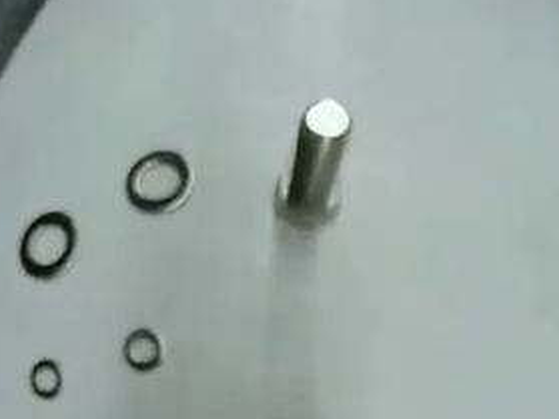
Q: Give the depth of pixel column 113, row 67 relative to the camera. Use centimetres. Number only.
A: 24.7
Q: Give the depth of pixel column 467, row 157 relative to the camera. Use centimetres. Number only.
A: 22.8
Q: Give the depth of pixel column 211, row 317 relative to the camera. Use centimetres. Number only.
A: 18.4
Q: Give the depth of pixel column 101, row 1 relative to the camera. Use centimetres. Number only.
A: 27.8
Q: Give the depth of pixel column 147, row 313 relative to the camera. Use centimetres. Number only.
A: 18.4
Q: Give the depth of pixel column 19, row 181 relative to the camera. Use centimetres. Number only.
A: 21.1
